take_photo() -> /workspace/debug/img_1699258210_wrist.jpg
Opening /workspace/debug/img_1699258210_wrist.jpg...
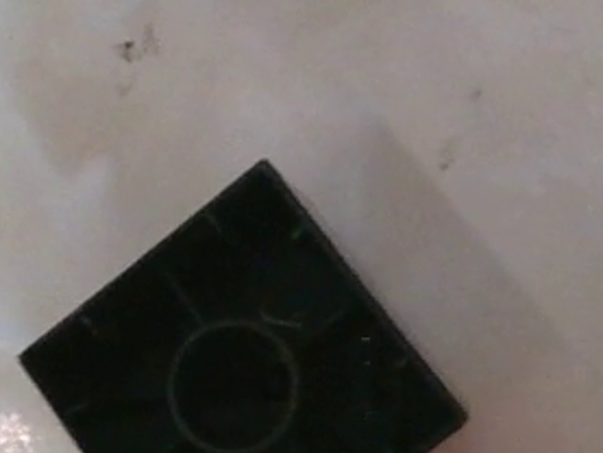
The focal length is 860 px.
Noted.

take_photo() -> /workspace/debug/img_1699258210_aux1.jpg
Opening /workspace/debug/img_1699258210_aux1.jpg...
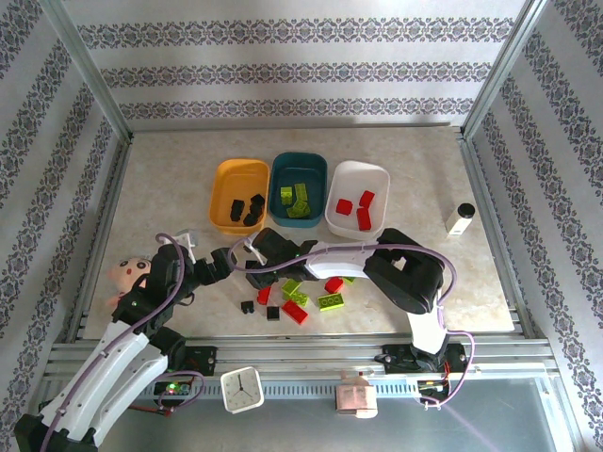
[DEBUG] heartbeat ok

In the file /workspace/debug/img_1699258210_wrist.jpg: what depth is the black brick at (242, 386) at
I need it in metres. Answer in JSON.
{"estimate_m": 0.082}

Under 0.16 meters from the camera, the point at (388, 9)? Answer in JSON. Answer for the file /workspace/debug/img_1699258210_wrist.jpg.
{"estimate": true}

